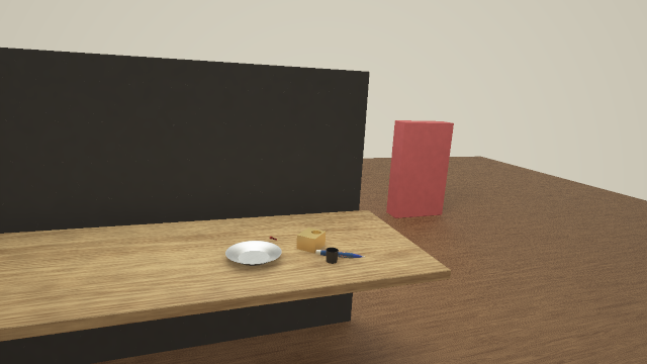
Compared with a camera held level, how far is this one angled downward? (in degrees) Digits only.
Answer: 14
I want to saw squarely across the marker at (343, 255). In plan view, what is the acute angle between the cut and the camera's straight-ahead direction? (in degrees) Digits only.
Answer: 7
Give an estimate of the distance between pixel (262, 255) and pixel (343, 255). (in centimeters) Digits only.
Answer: 24
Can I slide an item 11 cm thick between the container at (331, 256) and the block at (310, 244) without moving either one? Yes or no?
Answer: No.
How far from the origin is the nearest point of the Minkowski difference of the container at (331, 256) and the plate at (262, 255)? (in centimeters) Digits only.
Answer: 13
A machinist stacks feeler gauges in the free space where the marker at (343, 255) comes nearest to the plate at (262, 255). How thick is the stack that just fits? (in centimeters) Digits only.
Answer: 10
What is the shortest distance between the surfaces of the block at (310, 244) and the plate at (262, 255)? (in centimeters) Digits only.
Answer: 6
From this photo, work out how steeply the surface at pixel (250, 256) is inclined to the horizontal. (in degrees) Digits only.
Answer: 1
